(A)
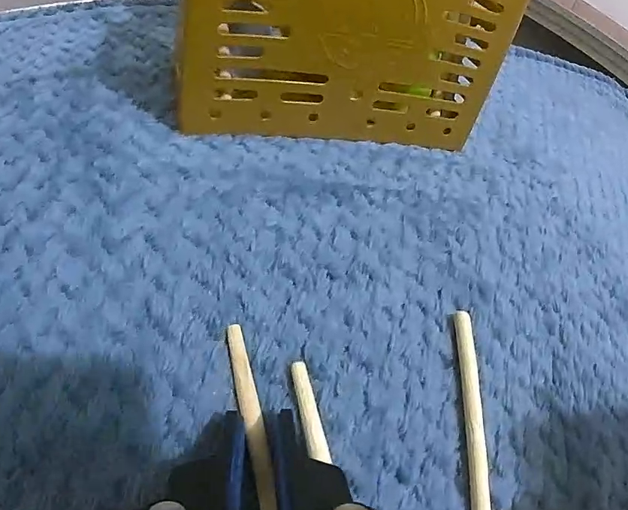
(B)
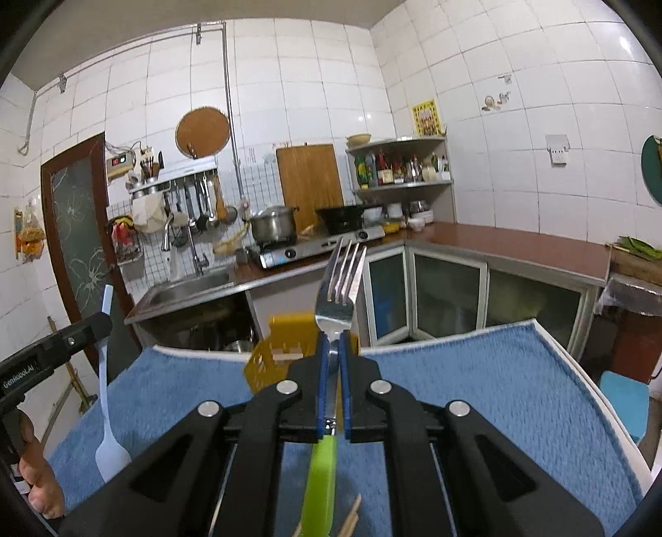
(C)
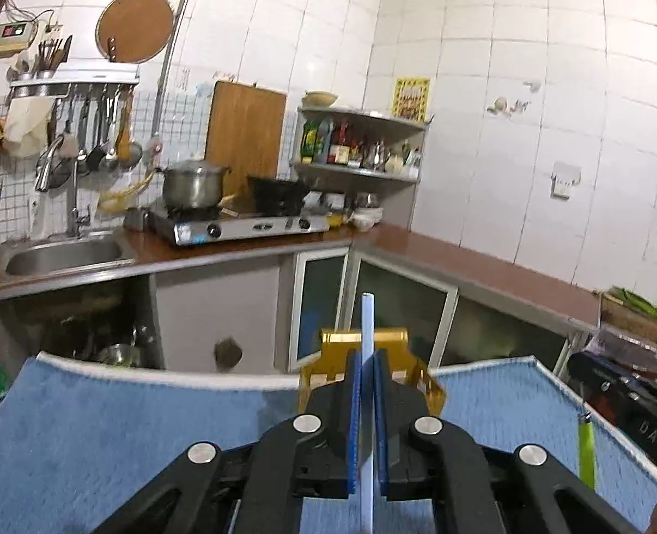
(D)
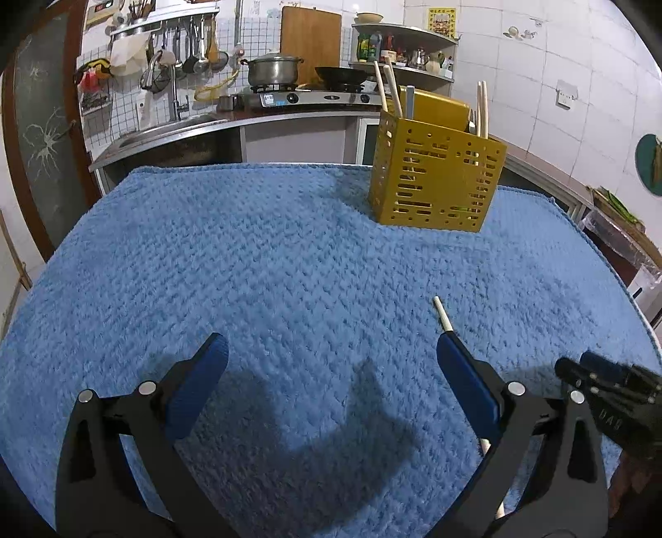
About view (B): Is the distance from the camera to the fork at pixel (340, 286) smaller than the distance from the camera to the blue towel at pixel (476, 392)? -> yes
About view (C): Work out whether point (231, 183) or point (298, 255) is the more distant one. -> Probably point (231, 183).
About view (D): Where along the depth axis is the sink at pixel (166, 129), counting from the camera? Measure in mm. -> Depth: 840mm.
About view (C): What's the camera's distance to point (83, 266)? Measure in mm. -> 792mm from the camera.
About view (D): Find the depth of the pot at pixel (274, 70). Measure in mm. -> Roughly 895mm.
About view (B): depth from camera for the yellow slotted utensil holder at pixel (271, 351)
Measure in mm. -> Approximately 375mm.
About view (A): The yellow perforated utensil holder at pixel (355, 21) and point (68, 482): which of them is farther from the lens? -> The yellow perforated utensil holder at pixel (355, 21) sits farther back.
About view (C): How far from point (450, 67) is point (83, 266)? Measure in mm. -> My estimate is 1991mm.
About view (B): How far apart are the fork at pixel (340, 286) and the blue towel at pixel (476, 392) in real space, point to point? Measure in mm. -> Close to 354mm.
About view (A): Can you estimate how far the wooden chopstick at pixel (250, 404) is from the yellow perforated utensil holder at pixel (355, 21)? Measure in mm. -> I get 153mm.
